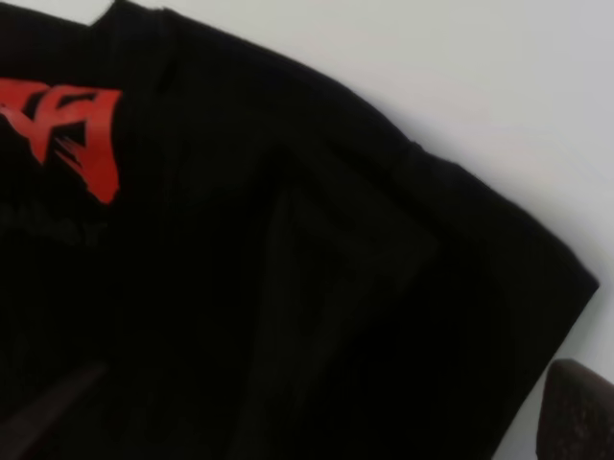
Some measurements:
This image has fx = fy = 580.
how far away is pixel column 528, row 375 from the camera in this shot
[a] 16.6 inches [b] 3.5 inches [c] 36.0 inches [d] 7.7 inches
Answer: [d]
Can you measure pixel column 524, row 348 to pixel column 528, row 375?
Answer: 0.3 inches
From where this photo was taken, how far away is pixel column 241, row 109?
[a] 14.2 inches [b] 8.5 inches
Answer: [b]
